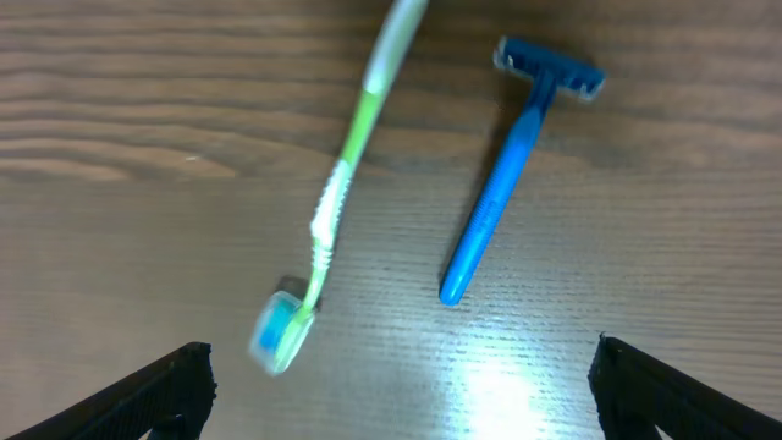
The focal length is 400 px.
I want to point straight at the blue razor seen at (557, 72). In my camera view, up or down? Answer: Up
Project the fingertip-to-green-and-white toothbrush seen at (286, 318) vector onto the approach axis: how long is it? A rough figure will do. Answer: 80 mm
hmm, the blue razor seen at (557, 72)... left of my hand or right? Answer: Right
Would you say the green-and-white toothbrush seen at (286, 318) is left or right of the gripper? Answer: Left
